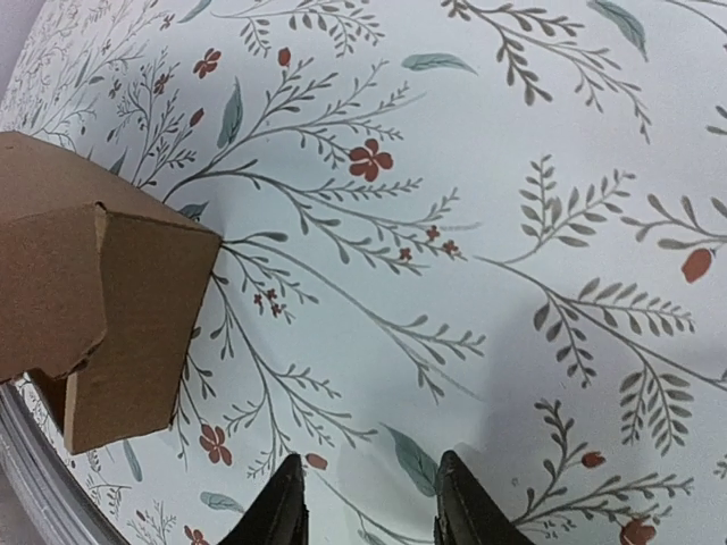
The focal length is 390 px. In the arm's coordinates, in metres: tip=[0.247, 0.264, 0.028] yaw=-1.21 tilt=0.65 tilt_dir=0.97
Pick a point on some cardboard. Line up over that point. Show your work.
Cardboard: pixel (105, 269)
Where the gripper would land: (392, 447)
Offset right in the image ≈ -0.070 m
Offset up in the image ≈ 0.054 m
Image right, in the arm's axes = (cos(yaw), sin(yaw)) = (cos(-1.21), sin(-1.21)) = (0.353, -0.936)
Image up, in the arm's axes = (-sin(yaw), cos(yaw)) = (0.936, 0.353)
Move = offset right × image right + offset up × image up = -0.070 × (0.353, -0.936) + 0.054 × (0.936, 0.353) = (0.026, 0.085) m
Target = tip + move = (0.247, 0.264) + (0.026, 0.085) = (0.273, 0.349) m
Length of the move = √(0.026² + 0.085²) = 0.089 m
Lined up before the move (within 0.02 m)? 0.089 ≥ 0.02, so no
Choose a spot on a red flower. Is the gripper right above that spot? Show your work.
Red flower: pixel (367, 159)
Where the gripper would land: (392, 447)
Offset right in the image ≈ -0.005 m
Offset up in the image ≈ 0.088 m
Image right, in the arm's axes = (cos(yaw), sin(yaw)) = (cos(-1.21), sin(-1.21)) = (0.353, -0.936)
Image up, in the arm's axes = (-sin(yaw), cos(yaw)) = (0.936, 0.353)
Move = offset right × image right + offset up × image up = -0.005 × (0.353, -0.936) + 0.088 × (0.936, 0.353) = (0.081, 0.036) m
Target = tip + move = (0.247, 0.264) + (0.081, 0.036) = (0.328, 0.300) m
Length of the move = √(0.081² + 0.036²) = 0.089 m
Lined up (within 0.02 m)? 0.089 ≥ 0.02, so no
